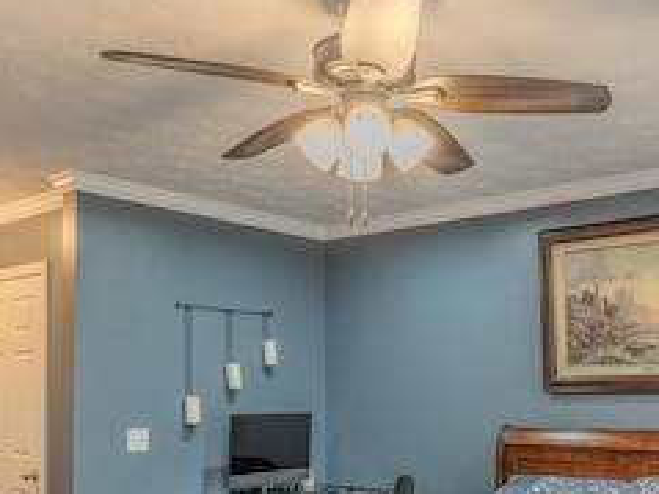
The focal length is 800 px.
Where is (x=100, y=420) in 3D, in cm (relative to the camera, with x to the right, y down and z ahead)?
(-117, 93, 429)

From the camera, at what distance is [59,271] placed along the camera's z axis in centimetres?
449

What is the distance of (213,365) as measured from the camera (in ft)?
15.9

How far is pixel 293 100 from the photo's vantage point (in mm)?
3177

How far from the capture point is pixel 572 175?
161 inches

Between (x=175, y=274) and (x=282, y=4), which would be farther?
(x=175, y=274)

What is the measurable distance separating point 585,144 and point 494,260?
3.86 feet

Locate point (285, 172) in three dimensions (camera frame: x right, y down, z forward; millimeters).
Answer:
(-197, -351, 4256)

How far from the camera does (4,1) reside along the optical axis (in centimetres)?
252

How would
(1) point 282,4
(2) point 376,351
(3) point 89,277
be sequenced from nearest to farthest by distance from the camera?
(1) point 282,4 → (3) point 89,277 → (2) point 376,351

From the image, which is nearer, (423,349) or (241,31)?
(241,31)

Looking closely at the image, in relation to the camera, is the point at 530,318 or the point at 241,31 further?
the point at 530,318

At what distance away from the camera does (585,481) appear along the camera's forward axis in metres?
3.75

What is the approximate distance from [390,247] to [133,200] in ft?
5.17

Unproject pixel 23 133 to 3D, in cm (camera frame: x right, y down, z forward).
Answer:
(-125, -44, 368)

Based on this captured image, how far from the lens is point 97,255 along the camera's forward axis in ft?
14.5

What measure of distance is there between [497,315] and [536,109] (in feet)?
8.25

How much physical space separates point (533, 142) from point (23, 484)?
3358 mm

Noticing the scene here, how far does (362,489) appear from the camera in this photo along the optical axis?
16.0 feet

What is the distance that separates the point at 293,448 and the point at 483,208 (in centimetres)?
184

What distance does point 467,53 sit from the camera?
106 inches

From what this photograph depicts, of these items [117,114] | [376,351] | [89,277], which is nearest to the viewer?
[117,114]

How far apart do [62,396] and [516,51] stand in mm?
2952
